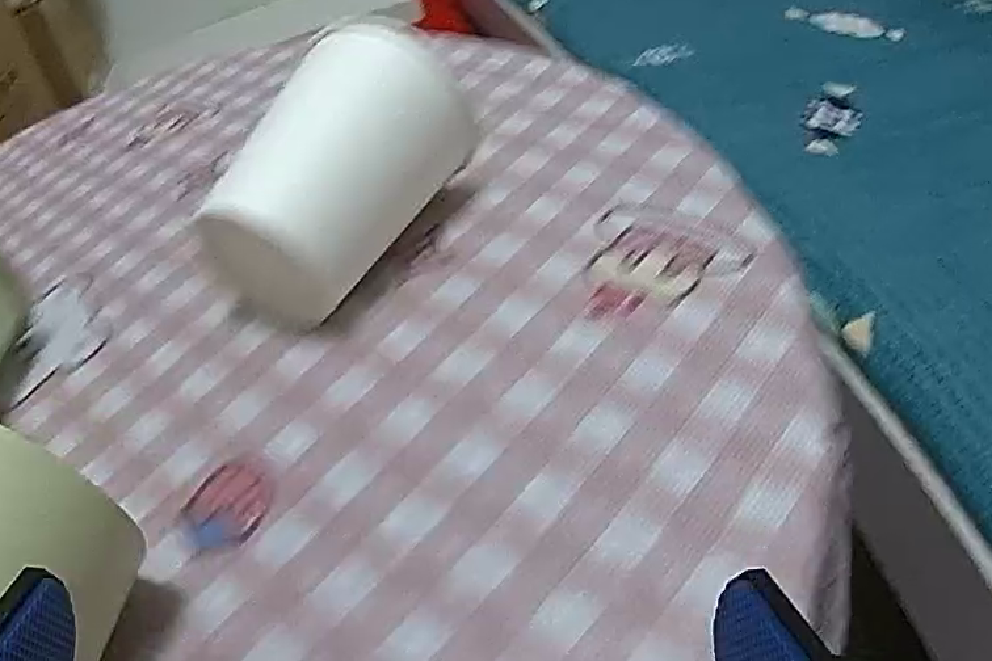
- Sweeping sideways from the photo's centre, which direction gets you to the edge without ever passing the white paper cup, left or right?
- Right
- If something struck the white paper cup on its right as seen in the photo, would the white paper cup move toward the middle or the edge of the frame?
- The edge
